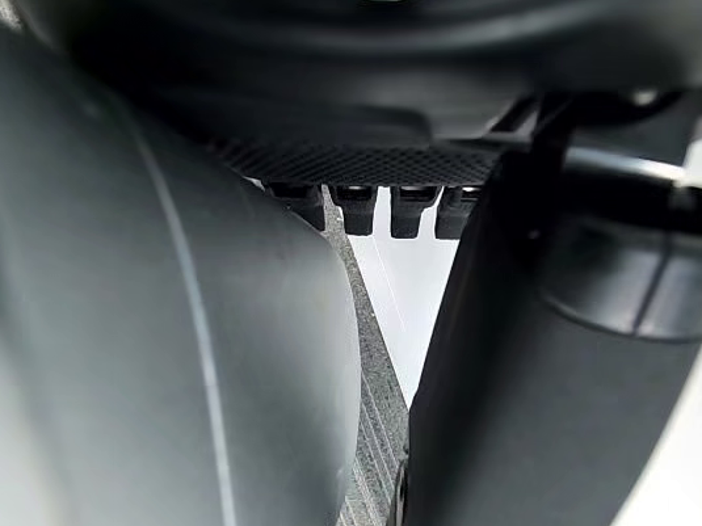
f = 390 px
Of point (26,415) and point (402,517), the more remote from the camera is point (402,517).
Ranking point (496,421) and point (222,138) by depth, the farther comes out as point (222,138).
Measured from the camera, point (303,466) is 2.7 inches away.
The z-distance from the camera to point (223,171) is 2.7 inches.
